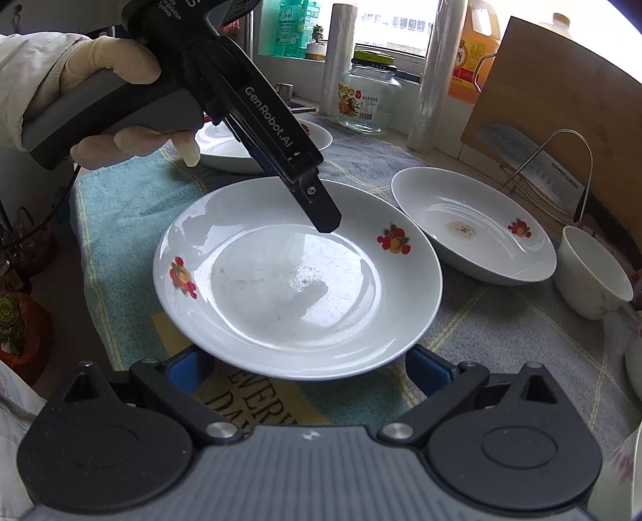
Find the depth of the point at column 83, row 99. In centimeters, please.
11.5 cm
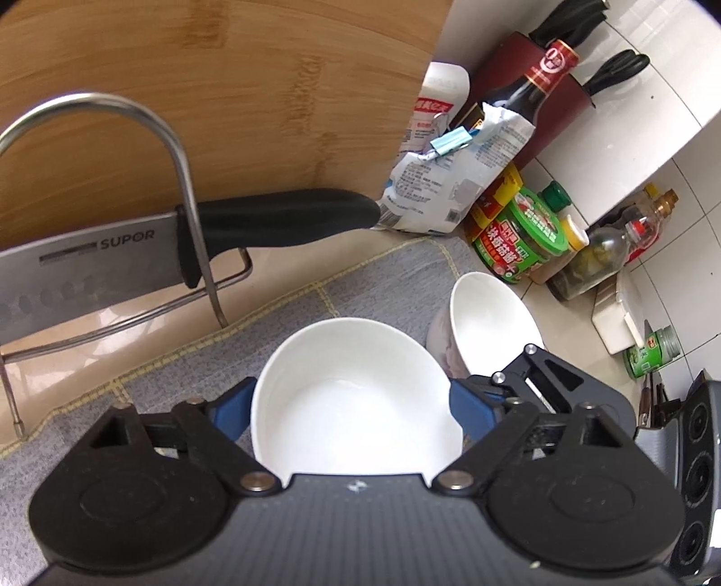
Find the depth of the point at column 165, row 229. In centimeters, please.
11.2 cm
